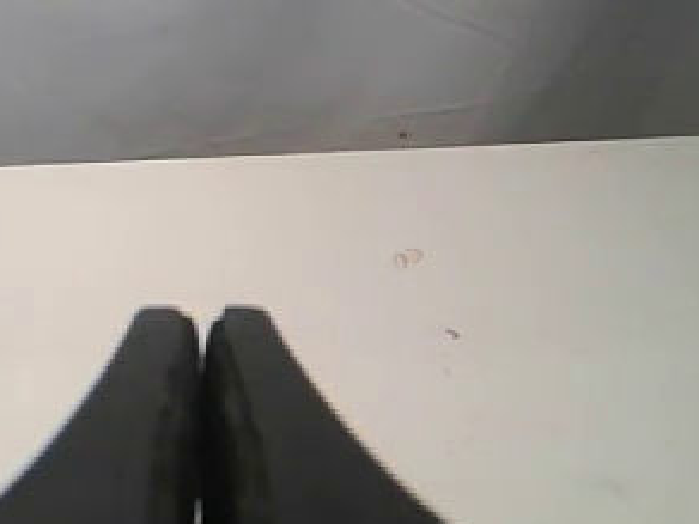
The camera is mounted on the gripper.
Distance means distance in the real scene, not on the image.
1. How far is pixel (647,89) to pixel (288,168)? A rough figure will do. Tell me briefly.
About 0.41 m, straight-line.
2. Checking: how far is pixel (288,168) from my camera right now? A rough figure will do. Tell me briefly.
0.69 m.
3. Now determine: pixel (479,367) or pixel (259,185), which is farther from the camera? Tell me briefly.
Pixel (259,185) is the farther one.
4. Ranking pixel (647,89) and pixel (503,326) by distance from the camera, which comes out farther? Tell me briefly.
Pixel (647,89) is the farther one.
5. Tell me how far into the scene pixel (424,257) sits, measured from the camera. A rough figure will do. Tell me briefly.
Approximately 0.60 m.
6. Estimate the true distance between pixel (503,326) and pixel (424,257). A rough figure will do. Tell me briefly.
Roughly 0.07 m.
